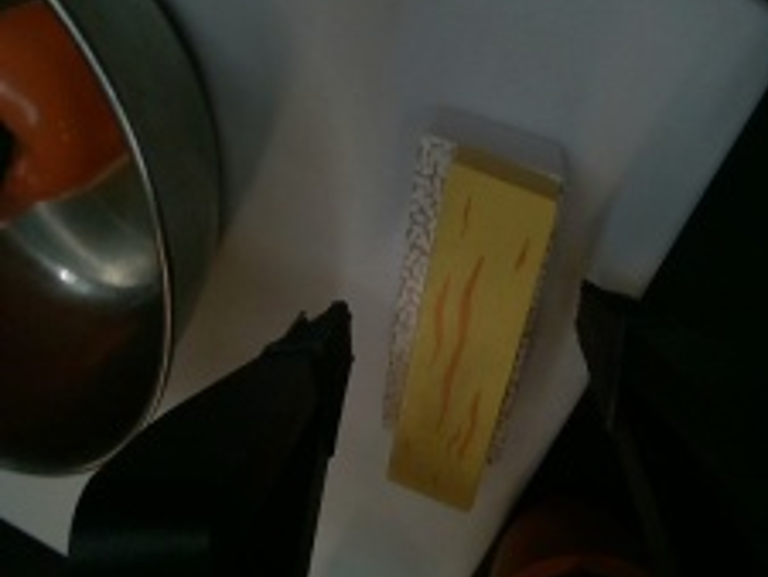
1. Estimate the yellow block @ column 496, row 223's real width, not how big it looks in the image.
2.5 cm.
2. Which is further into the scene, the yellow block @ column 496, row 223 or the bowl @ column 110, row 199?
The bowl.
